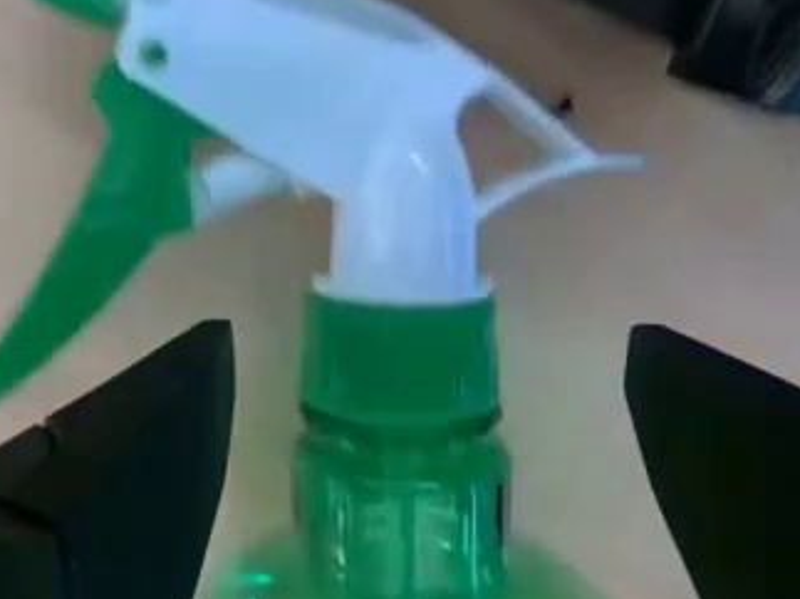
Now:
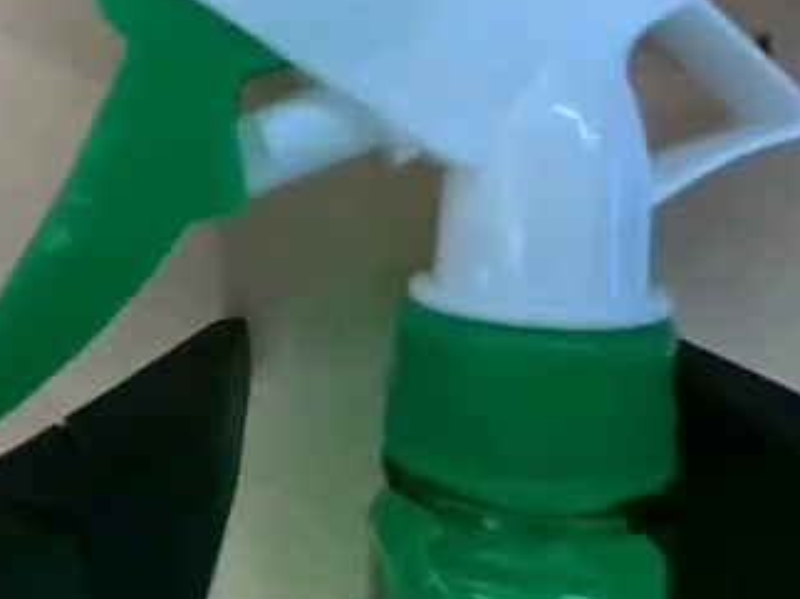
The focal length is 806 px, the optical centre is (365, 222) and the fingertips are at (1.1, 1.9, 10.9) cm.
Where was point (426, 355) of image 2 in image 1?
[323, 329]
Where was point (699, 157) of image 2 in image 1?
[508, 186]
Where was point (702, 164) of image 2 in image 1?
[509, 191]
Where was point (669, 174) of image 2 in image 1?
[488, 198]
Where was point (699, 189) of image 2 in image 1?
[513, 208]
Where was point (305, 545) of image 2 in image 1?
[255, 483]
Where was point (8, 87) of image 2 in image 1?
[19, 140]
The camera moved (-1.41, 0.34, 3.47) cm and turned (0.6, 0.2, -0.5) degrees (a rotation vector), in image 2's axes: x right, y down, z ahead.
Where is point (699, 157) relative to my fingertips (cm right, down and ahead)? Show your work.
Same point in image 1: (508, 186)
Lens distortion: small
Without the rotation = (508, 186) rotated by (-0.6, -0.2, 0.5) degrees = (505, 196)
Shift in x = 505 - 699 = -194 px
Pixels from centre = 505 - 365 = 140 px
Depth = (focal length * move right - pixels from centre * move ahead) / shift = (806 * (-1.41) - 140 * 3.47) / (-194) = (-1136.46 - 485.8) / (-194) = -1622.26 / (-194) = 8.4 cm
Right of the camera = (x - centre x) * depth / focal length = (699 - 365) * 8.4 / 806 = 3.5 cm
Down from the camera = (y - centre y) * depth / focal length = (157 - 222) * 8.4 / 806 = -0.7 cm
Offset = (right, down, depth) - fingertips = (3.5, -0.7, 8.4) - (1.1, 1.9, 10.9) = (2.4, -2.6, -2.5) cm
Is that point where the fingertips would close? no
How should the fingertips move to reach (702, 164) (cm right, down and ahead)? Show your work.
Same point in image 1: (509, 191)
Lens distortion: small
Without the rotation = (509, 191) rotated by (-0.6, -0.2, 0.5) degrees = (506, 201)
Shift in x = 506 - 702 = -196 px
Pixels from centre = 506 - 365 = 141 px
Depth = (focal length * move right - pixels from centre * move ahead) / shift = (806 * (-1.41) - 141 * 3.47) / (-196) = (-1136.46 - 489.27) / (-196) = -1625.73 / (-196) = 8.3 cm
Right of the camera = (x - centre x) * depth / focal length = (702 - 365) * 8.3 / 806 = 3.5 cm
Down from the camera = (y - centre y) * depth / focal length = (164 - 222) * 8.3 / 806 = -0.6 cm
Offset = (right, down, depth) - fingertips = (3.5, -0.6, 8.3) - (1.1, 1.9, 10.9) = (2.4, -2.5, -2.6) cm
Is that point where the fingertips would close? no
